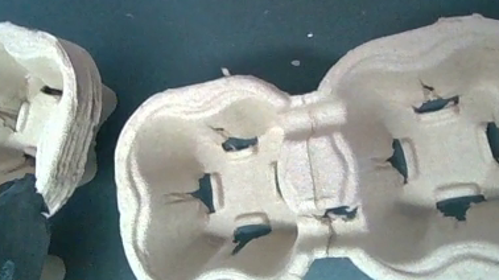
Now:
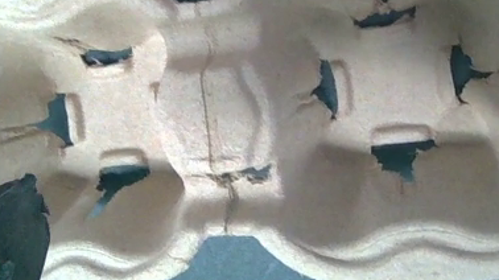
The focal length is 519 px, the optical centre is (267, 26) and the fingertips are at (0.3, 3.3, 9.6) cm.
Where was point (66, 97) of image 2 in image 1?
[211, 175]
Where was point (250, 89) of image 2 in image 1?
[340, 150]
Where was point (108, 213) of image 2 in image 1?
[243, 254]
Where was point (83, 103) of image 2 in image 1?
[223, 180]
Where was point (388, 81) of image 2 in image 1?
[444, 151]
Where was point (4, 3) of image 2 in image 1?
[180, 101]
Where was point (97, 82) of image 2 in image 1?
[232, 163]
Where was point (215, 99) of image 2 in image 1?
[317, 157]
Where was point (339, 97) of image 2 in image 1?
[408, 165]
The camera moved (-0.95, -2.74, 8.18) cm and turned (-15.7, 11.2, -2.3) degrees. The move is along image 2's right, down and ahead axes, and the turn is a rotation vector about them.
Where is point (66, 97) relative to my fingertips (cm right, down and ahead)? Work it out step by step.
In image 1: (211, 175)
Lens distortion: small
Corrected for the turn = (211, 175) rotated by (15.7, -11.2, 2.3) degrees = (105, 27)
Disparity in y = 27 - 97 = -70 px
Pixels from centre = 27 - 26 = 1 px
Depth = (focal length * move down - pixels from centre * move ahead) / disparity = (519 * (-2.74) - 1 * 8.18) / (-70) = (-1422.06 - 8.18) / (-70) = -1430.24 / (-70) = 20.4 cm
Right of the camera = (x - centre x) * depth / focal length = (66 - 267) * 20.4 / 519 = -7.9 cm
Down from the camera = (y - centre y) * depth / focal length = (97 - 26) * 20.4 / 519 = 2.8 cm
Offset = (right, down, depth) - fingertips = (-7.9, 2.8, 20.4) - (0.3, 3.3, 9.6) = (-8.2, -0.5, 10.8) cm
Between the fingers? no
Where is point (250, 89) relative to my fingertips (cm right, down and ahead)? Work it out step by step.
In image 1: (340, 150)
Lens distortion: small
Corrected for the turn = (340, 150) rotated by (15.7, -11.2, 2.3) degrees = (235, 5)
Disparity in y = 5 - 89 = -84 px
Pixels from centre = 5 - 26 = -21 px
Depth = (focal length * move down - pixels from centre * move ahead) / disparity = (519 * (-2.74) - (-21) * 8.18) / (-84) = (-1422.06 - (-171.78)) / (-84) = -1250.28 / (-84) = 14.9 cm
Right of the camera = (x - centre x) * depth / focal length = (250 - 267) * 14.9 / 519 = -0.5 cm
Down from the camera = (y - centre y) * depth / focal length = (89 - 26) * 14.9 / 519 = 1.8 cm
Offset = (right, down, depth) - fingertips = (-0.5, 1.8, 14.9) - (0.3, 3.3, 9.6) = (-0.8, -1.5, 5.3) cm
Between the fingers? no
